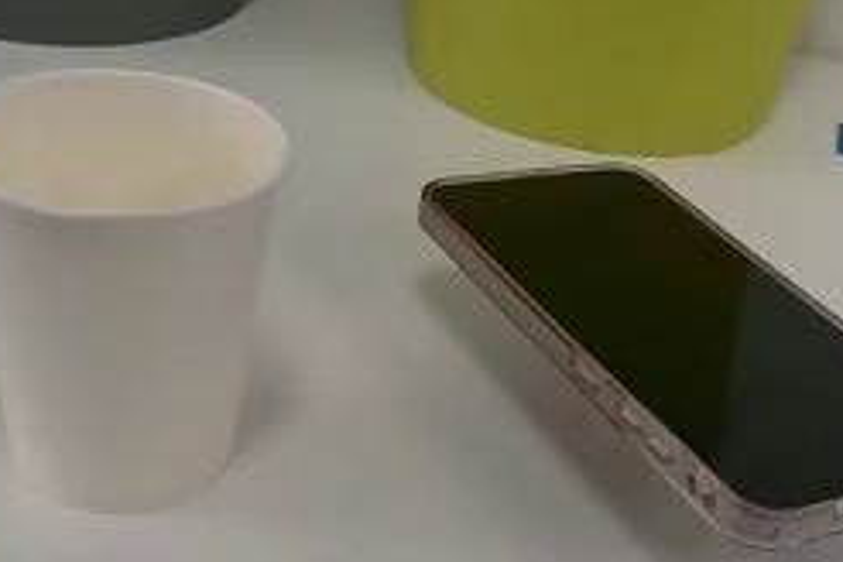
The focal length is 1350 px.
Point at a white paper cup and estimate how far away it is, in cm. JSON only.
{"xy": [111, 258], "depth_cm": 26.2}
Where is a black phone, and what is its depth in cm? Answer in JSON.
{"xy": [759, 406], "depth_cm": 31.8}
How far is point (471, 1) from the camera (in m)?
0.51
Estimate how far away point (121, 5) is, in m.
0.53
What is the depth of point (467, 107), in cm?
53.4
